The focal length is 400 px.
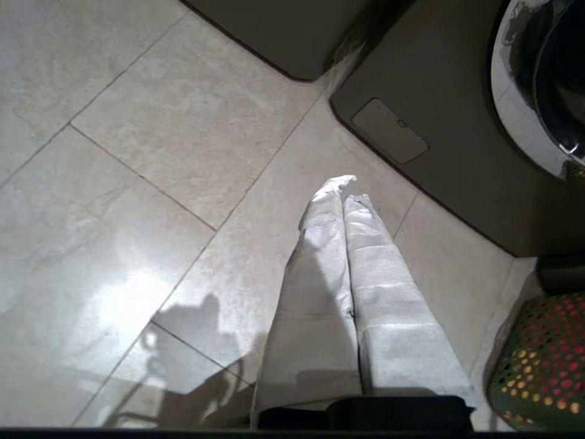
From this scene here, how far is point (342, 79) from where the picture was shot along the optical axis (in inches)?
35.96

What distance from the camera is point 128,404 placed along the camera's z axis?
668 mm

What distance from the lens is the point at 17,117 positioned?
707mm

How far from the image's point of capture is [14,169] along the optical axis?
0.690 m

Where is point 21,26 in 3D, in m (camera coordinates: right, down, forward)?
(-0.493, -0.351, 0.739)

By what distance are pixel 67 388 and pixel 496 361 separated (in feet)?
2.961

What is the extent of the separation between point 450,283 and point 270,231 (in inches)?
18.07

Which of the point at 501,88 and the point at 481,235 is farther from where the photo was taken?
the point at 481,235

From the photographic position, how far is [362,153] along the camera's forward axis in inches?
36.32

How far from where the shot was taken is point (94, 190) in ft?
2.376

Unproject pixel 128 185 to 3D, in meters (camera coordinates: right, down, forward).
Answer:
(-0.303, -0.063, 0.746)

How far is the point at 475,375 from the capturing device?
35.50 inches

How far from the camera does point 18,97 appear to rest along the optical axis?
2.342ft

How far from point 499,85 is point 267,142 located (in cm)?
44.8

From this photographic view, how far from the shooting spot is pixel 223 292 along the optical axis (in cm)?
75.8

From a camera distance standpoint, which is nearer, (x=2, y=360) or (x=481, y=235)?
(x=2, y=360)

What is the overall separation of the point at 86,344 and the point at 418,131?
724mm

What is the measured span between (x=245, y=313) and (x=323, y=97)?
1.665 feet

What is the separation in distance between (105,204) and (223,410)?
42.8 centimetres

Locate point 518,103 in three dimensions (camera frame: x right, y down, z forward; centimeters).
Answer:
(36.6, -18.7, 62.8)
